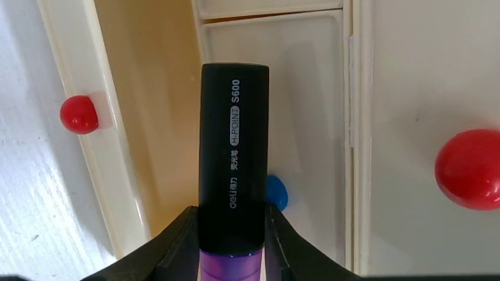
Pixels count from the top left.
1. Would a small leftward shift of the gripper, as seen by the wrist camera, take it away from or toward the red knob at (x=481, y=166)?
away from
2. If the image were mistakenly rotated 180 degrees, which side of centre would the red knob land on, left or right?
left
